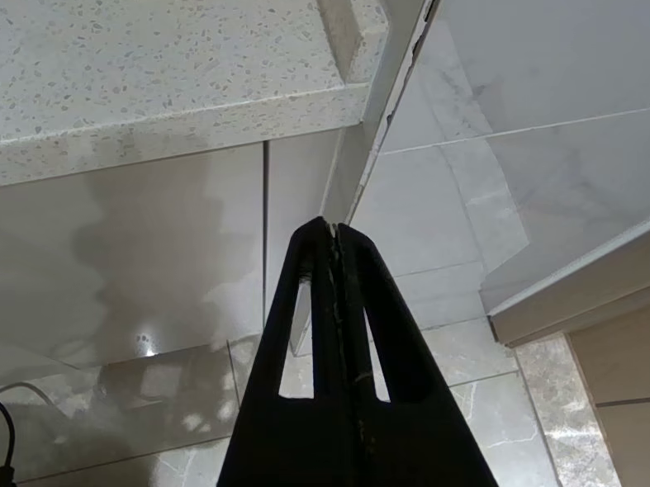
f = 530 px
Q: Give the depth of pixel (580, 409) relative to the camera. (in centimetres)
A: 122.6cm
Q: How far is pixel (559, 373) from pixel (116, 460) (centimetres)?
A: 98.7cm
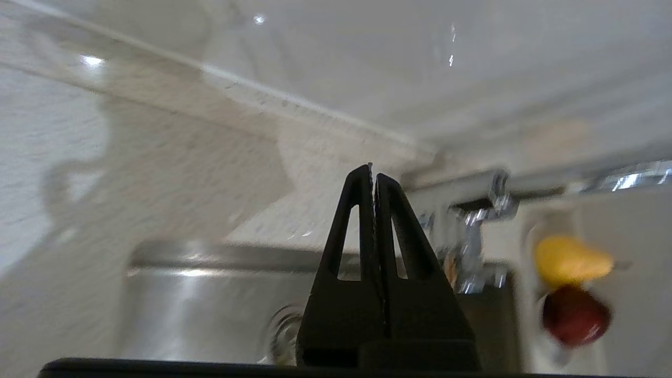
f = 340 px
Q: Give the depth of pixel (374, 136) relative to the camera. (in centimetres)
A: 31.8cm
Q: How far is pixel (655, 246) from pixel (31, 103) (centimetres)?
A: 70.5cm
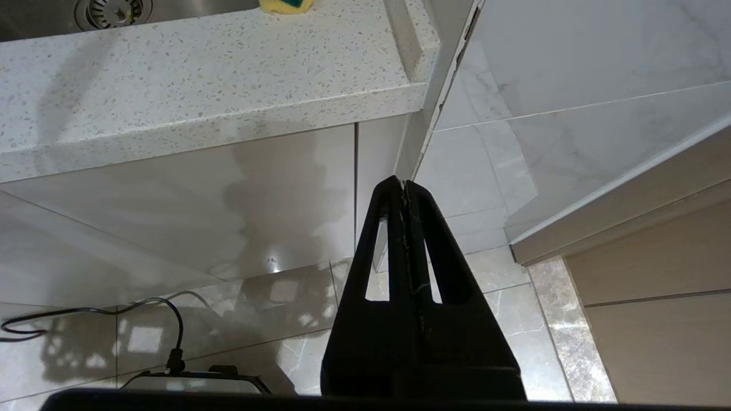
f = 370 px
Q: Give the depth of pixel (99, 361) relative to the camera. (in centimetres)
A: 108.9cm
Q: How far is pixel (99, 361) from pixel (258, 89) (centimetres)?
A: 120.6cm
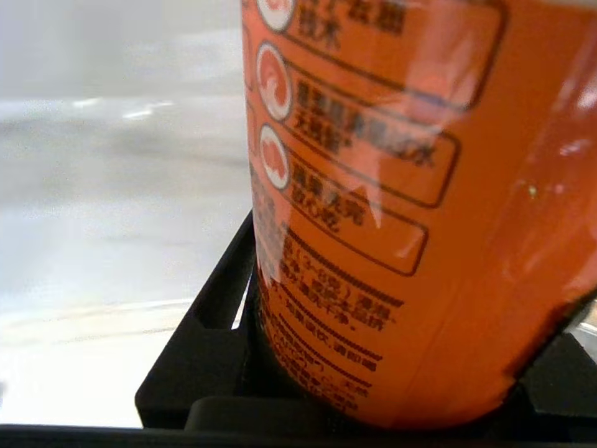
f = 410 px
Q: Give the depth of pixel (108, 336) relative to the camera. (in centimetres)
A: 54.9cm
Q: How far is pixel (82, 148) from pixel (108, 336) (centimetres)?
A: 28.8cm
